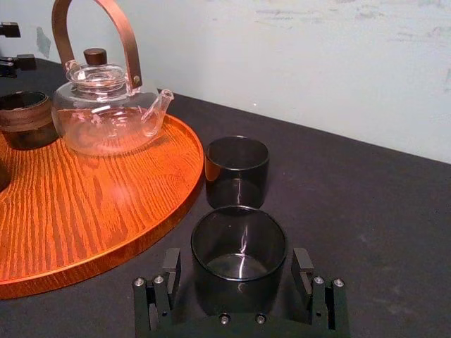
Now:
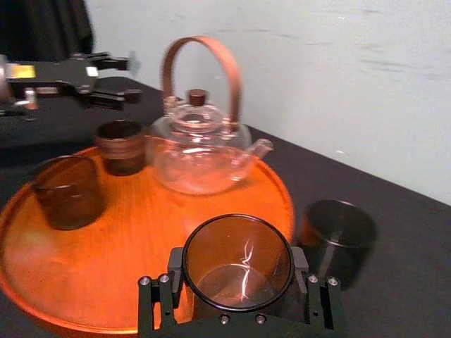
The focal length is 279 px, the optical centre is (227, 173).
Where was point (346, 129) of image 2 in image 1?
[256, 82]
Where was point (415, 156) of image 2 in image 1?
[315, 98]
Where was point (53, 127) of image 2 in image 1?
out of view
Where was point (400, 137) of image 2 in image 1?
[301, 82]
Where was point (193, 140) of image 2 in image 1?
[98, 99]
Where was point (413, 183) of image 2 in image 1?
[317, 123]
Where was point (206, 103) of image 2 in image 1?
[108, 63]
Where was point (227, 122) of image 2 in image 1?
[128, 76]
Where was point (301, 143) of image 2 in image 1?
[220, 101]
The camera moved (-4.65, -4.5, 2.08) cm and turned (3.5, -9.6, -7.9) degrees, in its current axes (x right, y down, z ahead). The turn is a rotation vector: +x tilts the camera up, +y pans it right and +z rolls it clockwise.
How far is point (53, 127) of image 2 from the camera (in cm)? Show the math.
In image 1: out of view, so can't triangulate
Estimated depth ≈ 54.5 cm
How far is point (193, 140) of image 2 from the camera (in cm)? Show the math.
In image 1: (98, 99)
Lens distortion: small
Without the rotation = (98, 99) rotated by (-3.5, 9.6, 7.9) degrees = (162, 108)
Shift in y = 108 − 140 = -32 px
Pixels from centre = 108 − 173 = -65 px
Depth = (focal length × move down − pixels from centre × move ahead) ÷ shift = (279 × (-4.5) − (-65) × 2.08) ÷ (-32) = (-1255.5 − (-135.2)) ÷ (-32) = -1120.3 ÷ (-32) = 35.0 cm
